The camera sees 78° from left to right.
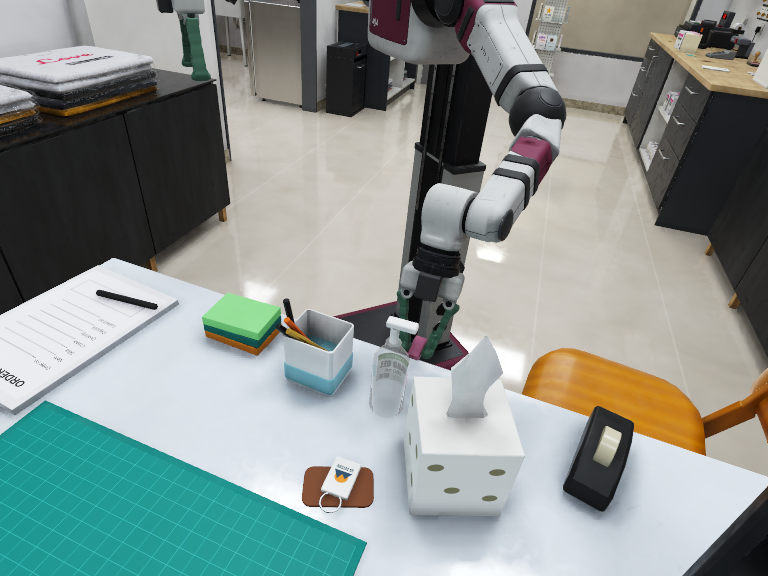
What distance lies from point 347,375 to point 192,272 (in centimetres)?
171.9

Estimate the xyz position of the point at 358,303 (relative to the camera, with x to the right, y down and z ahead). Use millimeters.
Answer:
(-116, 70, 2156)

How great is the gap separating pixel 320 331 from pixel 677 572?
0.556 metres

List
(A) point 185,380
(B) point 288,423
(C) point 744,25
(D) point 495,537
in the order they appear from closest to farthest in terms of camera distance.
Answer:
1. (D) point 495,537
2. (B) point 288,423
3. (A) point 185,380
4. (C) point 744,25

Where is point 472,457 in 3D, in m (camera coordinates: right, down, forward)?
(0.097, 0.185, 0.520)

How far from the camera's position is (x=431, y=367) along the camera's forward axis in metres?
0.799

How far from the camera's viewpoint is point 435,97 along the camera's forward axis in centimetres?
122.2

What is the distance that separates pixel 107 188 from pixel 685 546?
2006mm

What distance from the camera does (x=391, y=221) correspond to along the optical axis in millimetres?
2831

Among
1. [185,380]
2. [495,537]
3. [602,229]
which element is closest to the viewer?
[495,537]

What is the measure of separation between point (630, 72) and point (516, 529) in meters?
5.801

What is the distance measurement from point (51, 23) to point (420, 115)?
3.314 m

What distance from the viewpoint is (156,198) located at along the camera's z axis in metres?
2.075

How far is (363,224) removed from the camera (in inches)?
109.17

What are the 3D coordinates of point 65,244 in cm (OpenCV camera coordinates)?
(-113.7, -15.5, 169.9)

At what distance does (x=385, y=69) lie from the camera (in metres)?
4.531

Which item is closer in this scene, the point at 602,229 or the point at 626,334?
the point at 626,334

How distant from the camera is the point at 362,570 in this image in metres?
0.530

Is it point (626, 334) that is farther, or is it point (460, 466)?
point (626, 334)

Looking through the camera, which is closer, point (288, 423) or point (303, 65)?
point (288, 423)

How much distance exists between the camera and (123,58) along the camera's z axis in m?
1.880

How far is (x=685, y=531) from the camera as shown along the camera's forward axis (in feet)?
1.961

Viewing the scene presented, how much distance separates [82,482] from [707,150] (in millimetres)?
3298
